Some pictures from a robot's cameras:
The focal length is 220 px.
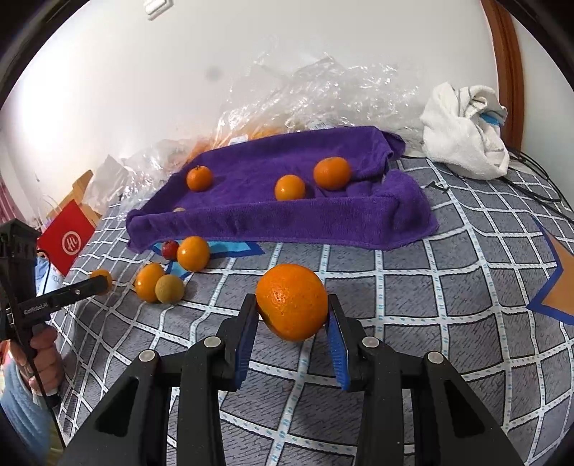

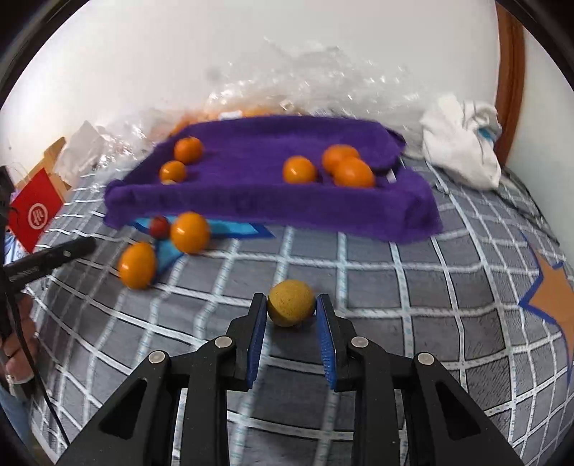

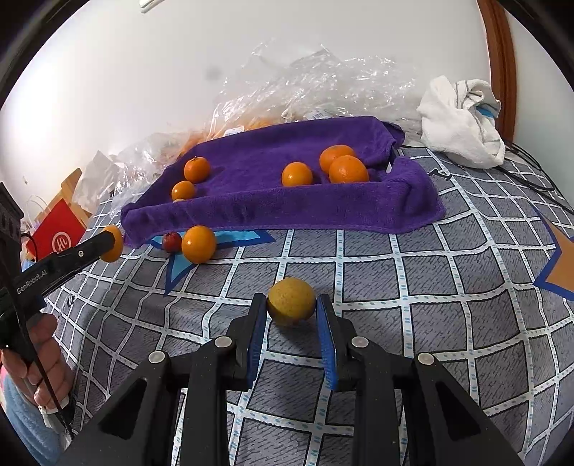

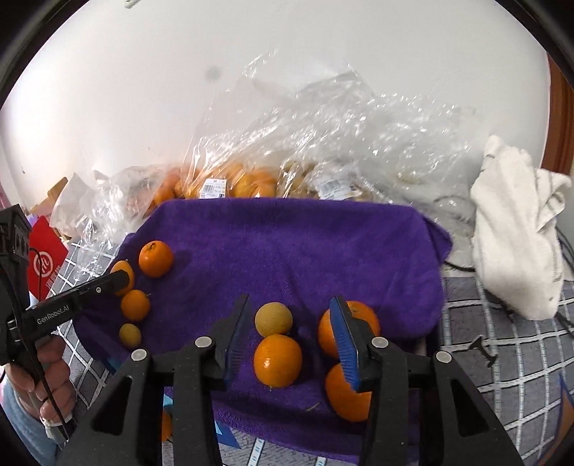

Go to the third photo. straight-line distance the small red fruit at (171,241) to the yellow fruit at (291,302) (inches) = 6
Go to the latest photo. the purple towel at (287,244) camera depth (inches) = 9
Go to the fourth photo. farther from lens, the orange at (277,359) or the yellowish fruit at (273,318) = yellowish fruit
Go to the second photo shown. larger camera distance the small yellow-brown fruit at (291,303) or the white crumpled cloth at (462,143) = white crumpled cloth
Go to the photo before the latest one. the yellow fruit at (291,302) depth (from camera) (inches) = 4
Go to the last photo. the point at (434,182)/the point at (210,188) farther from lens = point at (210,188)
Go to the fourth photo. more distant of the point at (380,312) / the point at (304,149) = point at (304,149)
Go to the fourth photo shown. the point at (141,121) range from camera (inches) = 14
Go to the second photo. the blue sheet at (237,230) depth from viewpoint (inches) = 7
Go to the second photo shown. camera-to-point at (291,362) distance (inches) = 4
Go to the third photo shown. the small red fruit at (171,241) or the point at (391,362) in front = point at (391,362)
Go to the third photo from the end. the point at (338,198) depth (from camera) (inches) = 6
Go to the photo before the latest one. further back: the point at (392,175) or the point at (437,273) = point at (392,175)
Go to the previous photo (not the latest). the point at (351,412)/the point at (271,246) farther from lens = point at (271,246)
